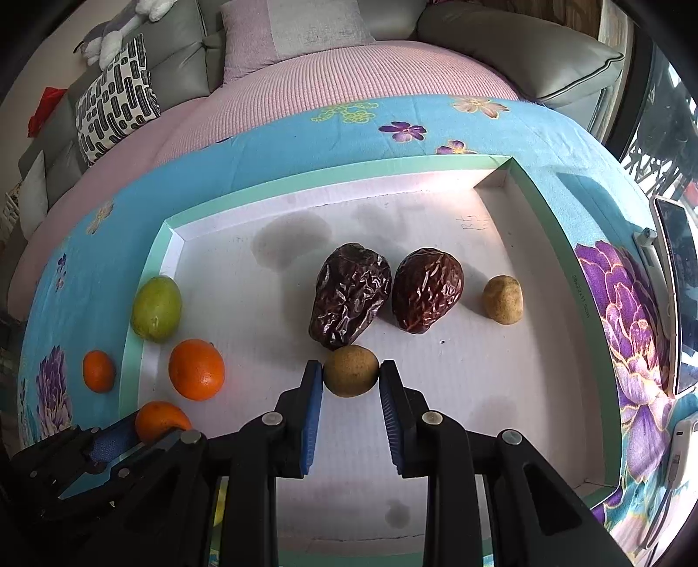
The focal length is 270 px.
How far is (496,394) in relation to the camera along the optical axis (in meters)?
0.12

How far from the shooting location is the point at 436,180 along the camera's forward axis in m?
0.17

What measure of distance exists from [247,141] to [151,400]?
0.964 ft

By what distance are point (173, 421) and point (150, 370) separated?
63 mm

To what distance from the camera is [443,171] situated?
0.553ft

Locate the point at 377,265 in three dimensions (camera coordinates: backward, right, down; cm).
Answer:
(-12.9, 1.4, -1.7)

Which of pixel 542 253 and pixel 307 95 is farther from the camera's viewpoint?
pixel 307 95

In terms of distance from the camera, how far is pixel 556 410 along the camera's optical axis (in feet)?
0.35

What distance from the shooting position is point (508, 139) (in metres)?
0.20

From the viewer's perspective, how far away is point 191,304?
0.17m

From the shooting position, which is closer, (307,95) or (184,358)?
(184,358)

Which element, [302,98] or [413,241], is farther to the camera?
[302,98]

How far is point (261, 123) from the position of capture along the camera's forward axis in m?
0.32

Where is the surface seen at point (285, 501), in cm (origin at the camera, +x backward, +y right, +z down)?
(-11.2, -3.3, 10.9)

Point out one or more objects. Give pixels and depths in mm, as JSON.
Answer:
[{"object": "small round tan fruit", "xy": [351, 371], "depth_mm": 113}]

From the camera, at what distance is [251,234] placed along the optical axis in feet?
0.63

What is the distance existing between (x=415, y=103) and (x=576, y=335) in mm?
299

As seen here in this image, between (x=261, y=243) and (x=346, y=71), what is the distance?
1.242ft
